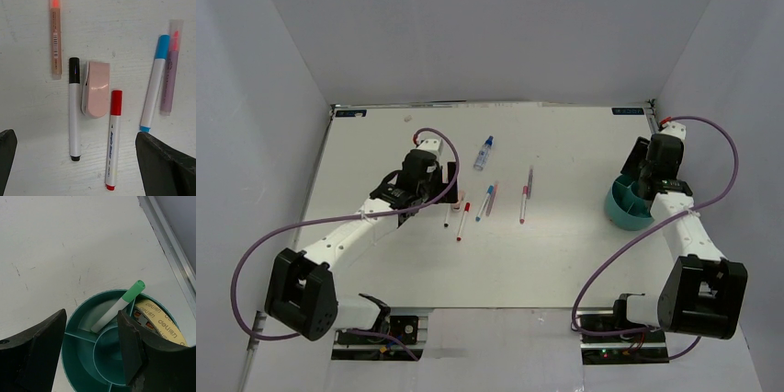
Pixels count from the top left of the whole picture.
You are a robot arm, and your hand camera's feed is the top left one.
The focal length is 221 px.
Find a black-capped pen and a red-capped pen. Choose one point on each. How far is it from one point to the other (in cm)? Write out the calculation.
Black-capped pen: at (73, 114), depth: about 26.5 cm
Red-capped pen: at (113, 137), depth: about 26.9 cm
Offset in the image plane: about 5.6 cm
Depth offset = 26.9 - 26.5 = 0.4 cm
Straight-line distance = sqrt(offset in the image plane^2 + depth offset^2) = sqrt(5.6^2 + 0.4^2) = 5.6 cm
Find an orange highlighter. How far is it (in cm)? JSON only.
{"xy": [55, 30], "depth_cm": 25.3}
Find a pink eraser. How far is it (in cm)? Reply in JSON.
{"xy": [96, 88], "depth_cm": 23.4}
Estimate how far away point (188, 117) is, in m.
0.29
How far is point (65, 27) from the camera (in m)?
0.26
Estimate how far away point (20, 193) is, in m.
0.27
